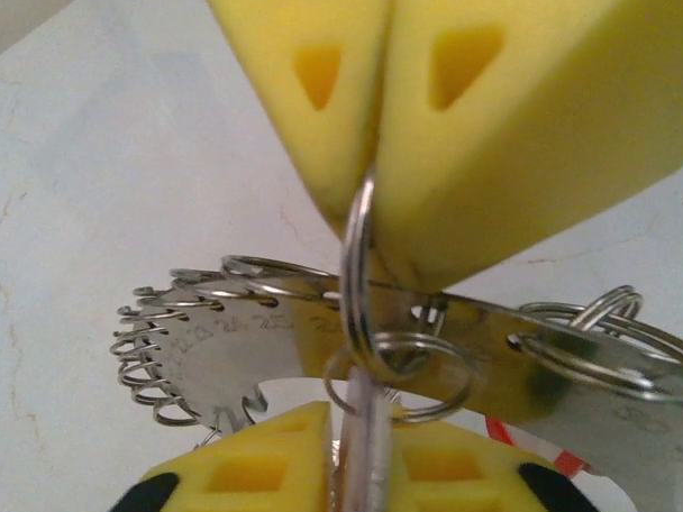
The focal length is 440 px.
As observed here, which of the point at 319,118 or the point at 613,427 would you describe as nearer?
the point at 319,118

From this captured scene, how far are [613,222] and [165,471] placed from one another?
0.24 metres

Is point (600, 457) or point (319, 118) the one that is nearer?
point (319, 118)

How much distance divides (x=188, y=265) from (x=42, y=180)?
177mm

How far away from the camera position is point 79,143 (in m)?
0.36

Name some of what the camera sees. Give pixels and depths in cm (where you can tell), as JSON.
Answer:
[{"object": "red-tagged key", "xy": [508, 437]}, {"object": "pale desk", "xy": [103, 158], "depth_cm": 34.4}, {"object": "small split ring", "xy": [358, 254]}, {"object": "thin silvery strip", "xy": [356, 462]}, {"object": "keyring", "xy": [221, 355]}]

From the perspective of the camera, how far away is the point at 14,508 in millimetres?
183

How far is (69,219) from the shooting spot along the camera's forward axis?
30.2 centimetres

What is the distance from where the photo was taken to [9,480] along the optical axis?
19.1cm

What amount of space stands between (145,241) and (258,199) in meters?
0.08

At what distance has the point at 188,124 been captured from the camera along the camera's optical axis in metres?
0.36

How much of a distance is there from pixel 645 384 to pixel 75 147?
41.2 cm

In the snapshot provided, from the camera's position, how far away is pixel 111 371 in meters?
0.22

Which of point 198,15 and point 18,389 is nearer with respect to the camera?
point 18,389

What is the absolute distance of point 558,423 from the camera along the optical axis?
0.08 meters

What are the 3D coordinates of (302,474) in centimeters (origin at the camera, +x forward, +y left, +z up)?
(6.2, 0.6, -3.1)

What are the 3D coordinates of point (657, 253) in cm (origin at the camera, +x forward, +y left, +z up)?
(21.5, -15.5, 0.1)

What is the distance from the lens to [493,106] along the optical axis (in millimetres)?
30
